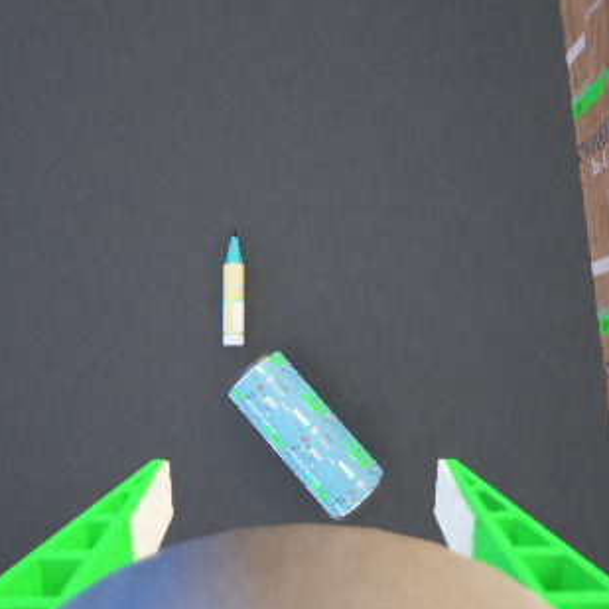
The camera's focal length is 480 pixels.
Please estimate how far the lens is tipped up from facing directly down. 8°
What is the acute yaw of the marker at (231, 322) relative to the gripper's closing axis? 90°
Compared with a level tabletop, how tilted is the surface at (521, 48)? 0°
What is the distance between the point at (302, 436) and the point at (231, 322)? 4.5 inches
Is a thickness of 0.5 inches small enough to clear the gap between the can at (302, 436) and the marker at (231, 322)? Yes
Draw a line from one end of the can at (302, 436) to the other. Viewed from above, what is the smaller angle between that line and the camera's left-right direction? 49°
